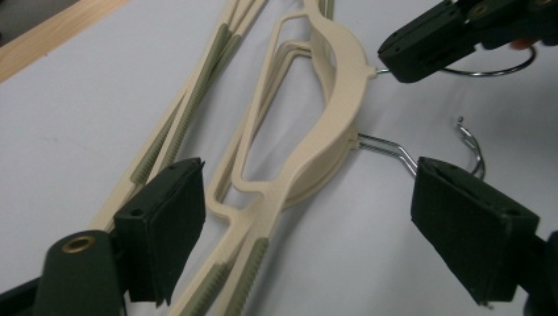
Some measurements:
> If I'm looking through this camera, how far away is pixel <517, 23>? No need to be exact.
11 cm
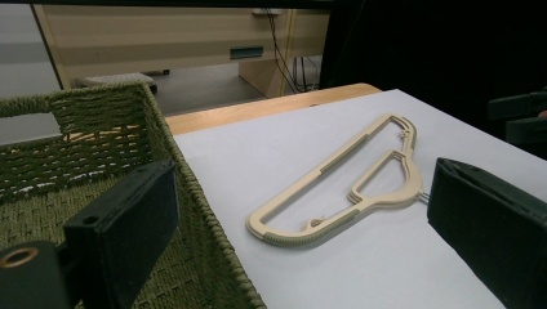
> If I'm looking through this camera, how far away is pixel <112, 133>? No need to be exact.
33 cm
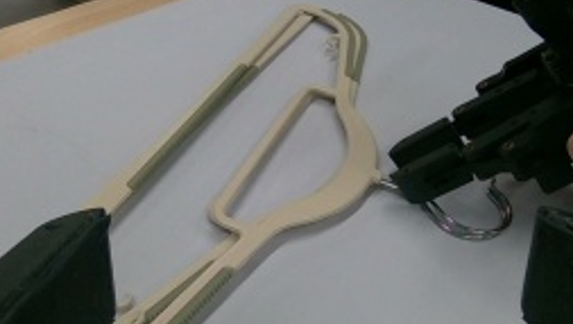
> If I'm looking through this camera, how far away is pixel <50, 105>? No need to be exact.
34 cm
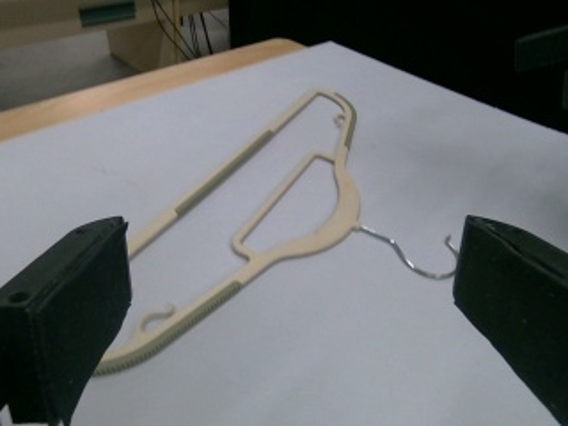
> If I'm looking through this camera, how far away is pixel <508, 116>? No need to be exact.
50 cm
